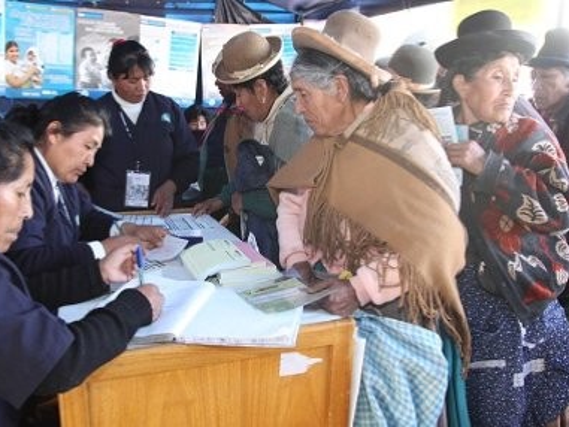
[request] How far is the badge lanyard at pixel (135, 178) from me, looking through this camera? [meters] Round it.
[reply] 3.06 meters from the camera.
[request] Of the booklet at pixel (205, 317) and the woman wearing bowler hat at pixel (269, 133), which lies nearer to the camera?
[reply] the booklet
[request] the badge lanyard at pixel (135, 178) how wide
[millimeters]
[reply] Something like 101 millimeters.
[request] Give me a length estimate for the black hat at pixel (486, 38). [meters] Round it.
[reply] Maybe 0.27 meters.
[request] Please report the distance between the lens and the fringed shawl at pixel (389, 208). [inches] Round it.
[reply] Close to 69 inches.
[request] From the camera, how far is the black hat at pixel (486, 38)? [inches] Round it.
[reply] It's about 79 inches away.
